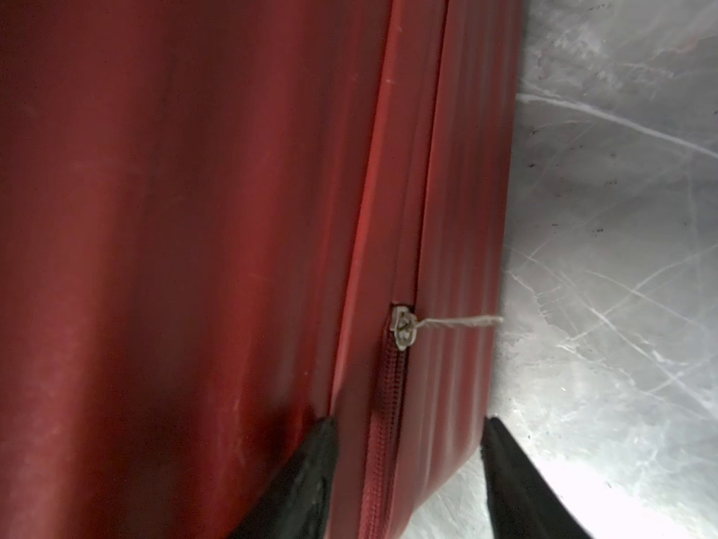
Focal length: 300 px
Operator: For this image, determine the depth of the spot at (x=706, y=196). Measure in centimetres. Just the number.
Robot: 13
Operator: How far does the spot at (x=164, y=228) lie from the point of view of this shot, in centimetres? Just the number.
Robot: 8
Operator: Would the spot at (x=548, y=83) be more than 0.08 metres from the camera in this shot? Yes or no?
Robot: Yes
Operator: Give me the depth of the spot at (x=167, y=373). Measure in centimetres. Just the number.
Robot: 8
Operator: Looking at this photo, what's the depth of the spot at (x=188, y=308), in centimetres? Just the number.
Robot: 8
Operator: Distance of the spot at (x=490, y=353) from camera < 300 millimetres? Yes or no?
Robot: Yes
